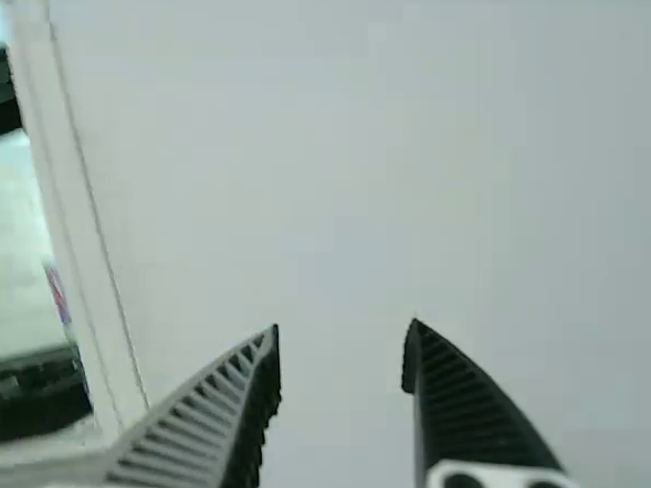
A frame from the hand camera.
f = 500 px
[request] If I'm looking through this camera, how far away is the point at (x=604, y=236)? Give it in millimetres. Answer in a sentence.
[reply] The depth is 429 mm.
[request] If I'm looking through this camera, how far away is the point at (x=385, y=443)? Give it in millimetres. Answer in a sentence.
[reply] The depth is 505 mm.
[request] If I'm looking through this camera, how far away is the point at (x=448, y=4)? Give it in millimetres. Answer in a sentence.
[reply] The depth is 412 mm.
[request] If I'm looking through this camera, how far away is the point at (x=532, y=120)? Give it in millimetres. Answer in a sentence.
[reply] The depth is 422 mm.
